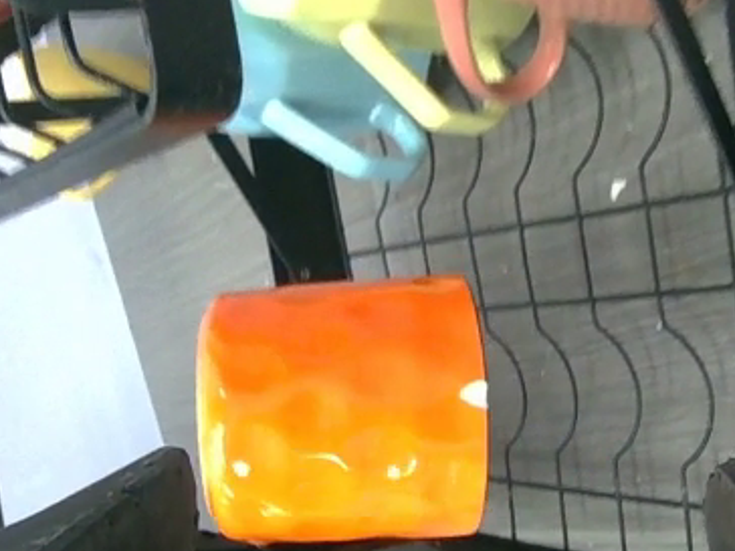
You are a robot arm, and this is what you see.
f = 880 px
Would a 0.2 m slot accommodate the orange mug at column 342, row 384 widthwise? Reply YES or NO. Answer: YES
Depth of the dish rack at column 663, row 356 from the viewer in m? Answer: 0.380 m
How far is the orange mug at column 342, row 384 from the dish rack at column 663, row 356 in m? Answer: 0.170 m
